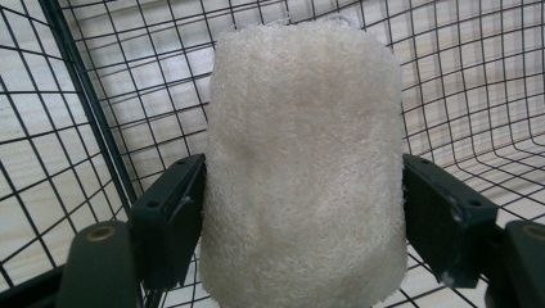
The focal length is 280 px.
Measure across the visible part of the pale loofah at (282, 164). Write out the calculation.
Actual size: about 5.6 cm
Endpoints: (208, 164), (401, 164)
Size in pixels = 401 - 208 = 193 px
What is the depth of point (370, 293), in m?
0.08
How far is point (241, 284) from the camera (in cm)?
7.6
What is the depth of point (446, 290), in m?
0.18
